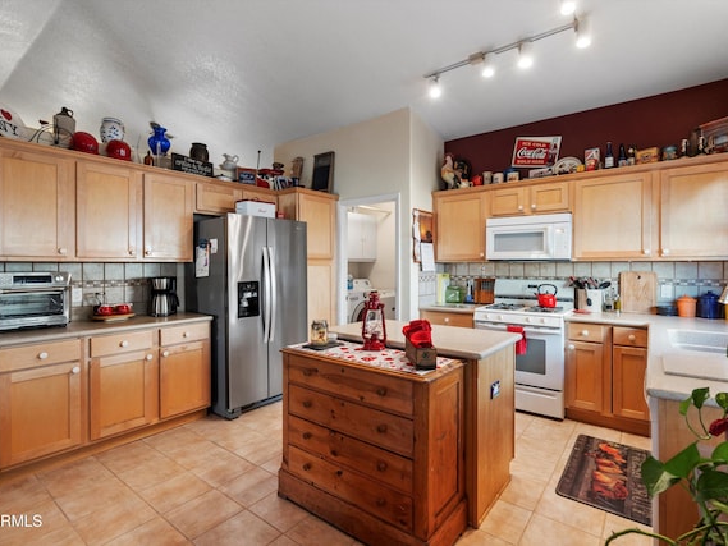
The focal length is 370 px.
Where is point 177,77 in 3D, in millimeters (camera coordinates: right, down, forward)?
(-1705, -1786, 3341)

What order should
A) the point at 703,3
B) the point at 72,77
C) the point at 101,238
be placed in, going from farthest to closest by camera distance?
the point at 72,77 → the point at 101,238 → the point at 703,3

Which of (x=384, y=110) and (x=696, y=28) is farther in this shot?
(x=384, y=110)

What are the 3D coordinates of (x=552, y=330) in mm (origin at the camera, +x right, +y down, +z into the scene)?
(1617, 495, 3188)

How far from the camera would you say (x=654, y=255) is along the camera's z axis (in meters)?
3.13

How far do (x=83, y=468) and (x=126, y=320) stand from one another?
1086 mm

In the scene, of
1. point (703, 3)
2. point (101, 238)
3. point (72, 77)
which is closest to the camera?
point (703, 3)

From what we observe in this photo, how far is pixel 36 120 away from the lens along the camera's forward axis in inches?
163

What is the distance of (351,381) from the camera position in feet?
5.94

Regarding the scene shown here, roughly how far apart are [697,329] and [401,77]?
116 inches

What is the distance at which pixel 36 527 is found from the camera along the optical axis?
1902mm

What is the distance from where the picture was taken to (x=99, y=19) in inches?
110

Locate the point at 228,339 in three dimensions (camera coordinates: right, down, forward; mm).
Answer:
(-1176, 577, 3179)

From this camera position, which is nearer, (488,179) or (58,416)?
(58,416)

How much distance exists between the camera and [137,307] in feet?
11.1

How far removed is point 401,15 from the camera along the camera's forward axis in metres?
2.50

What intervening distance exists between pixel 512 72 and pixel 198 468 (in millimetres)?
3837

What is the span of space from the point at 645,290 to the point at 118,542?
167 inches

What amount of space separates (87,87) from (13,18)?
0.91 m

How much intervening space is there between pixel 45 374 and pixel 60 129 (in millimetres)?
1818

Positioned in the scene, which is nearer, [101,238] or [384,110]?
[101,238]

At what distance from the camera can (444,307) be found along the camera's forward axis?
3.89 meters

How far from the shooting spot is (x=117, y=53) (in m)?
3.14
